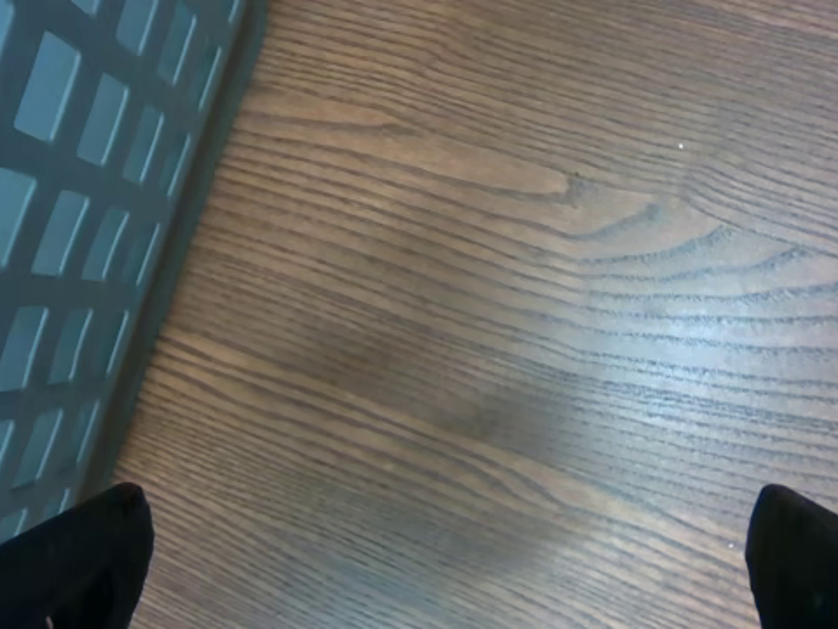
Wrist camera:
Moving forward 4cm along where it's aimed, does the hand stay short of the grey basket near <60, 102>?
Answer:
yes
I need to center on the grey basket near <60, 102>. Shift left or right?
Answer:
left
